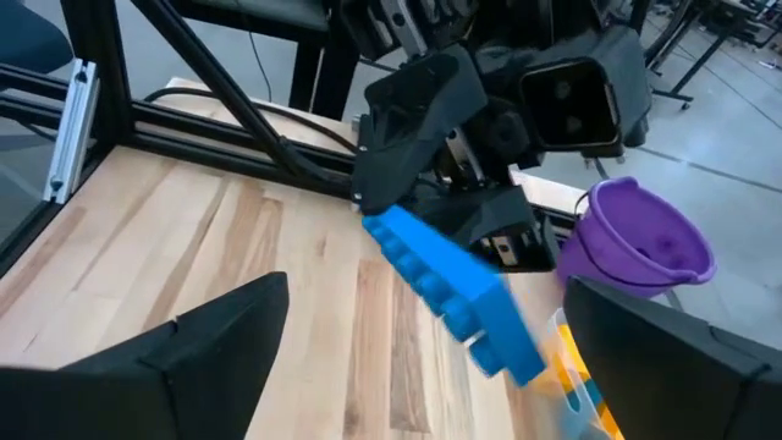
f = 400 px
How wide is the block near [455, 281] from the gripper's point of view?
Just about 17 mm.
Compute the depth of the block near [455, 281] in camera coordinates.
Maybe 92 mm.
